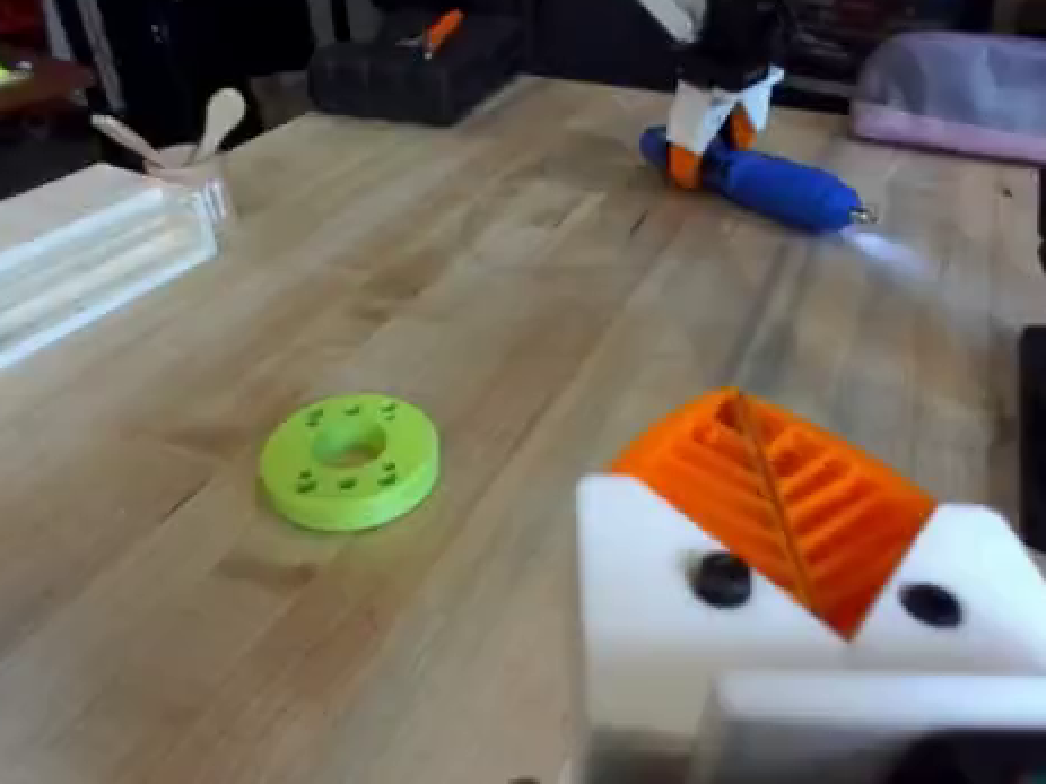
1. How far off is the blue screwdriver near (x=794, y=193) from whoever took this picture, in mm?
Close to 648 mm.
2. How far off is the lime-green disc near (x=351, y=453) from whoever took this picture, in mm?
Close to 432 mm.
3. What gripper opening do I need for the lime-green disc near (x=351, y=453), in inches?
3.5 in
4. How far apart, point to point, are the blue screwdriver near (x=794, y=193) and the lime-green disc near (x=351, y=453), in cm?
Roughly 41.5 cm in a straight line.
